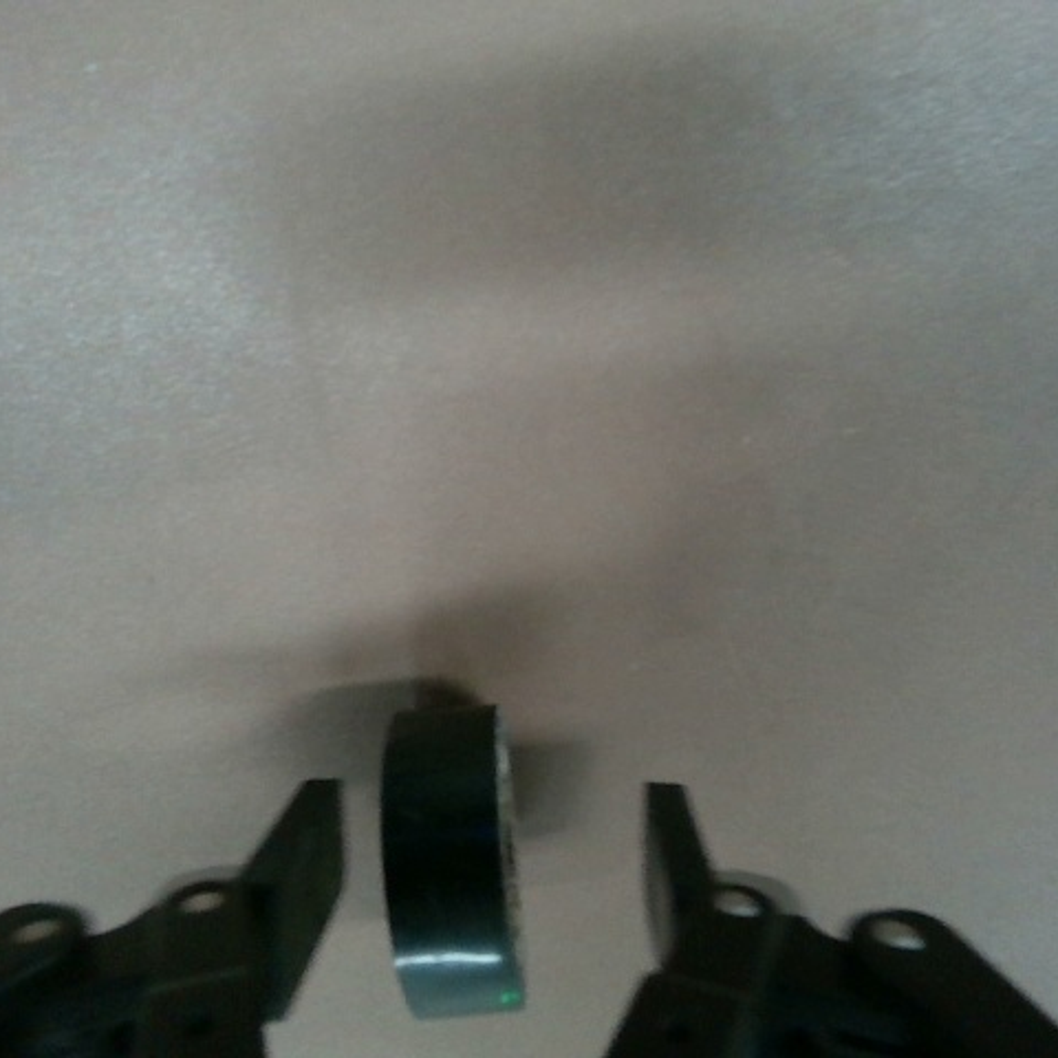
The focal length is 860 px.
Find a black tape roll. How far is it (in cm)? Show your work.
Location: (446, 803)
Edges: (438, 708), (461, 1015)
Span in pixels = √((461 - 438)² + (1015 - 708)²) = 308 px
Actual span ≈ 4.9 cm
Distance from the camera = focal length · actual span / span in pixels = 860 · 4.9 / 308 = 13.7 cm
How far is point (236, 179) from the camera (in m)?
0.13
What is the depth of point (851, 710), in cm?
17.2
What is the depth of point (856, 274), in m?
0.14
